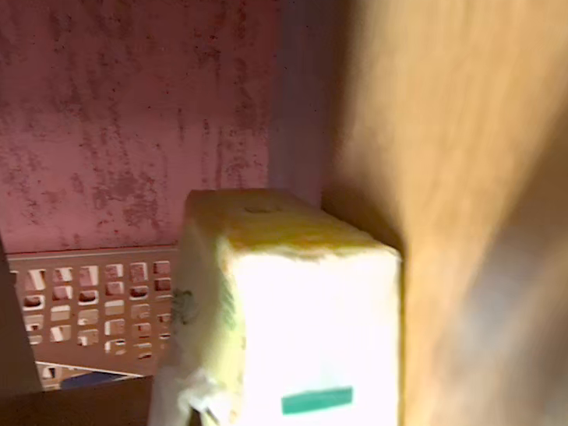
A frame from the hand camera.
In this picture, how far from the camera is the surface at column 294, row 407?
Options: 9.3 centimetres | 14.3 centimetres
14.3 centimetres
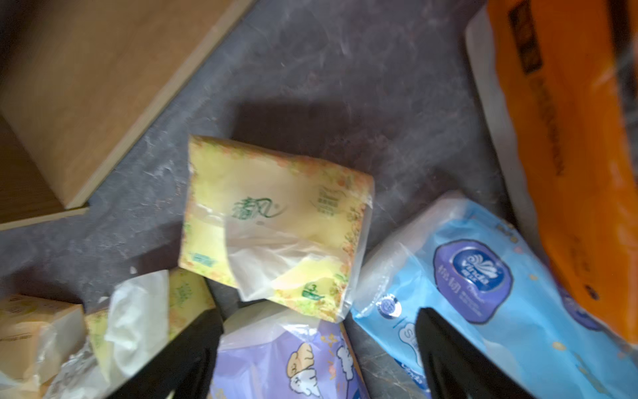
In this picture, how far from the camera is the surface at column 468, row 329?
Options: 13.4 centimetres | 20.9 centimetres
13.4 centimetres
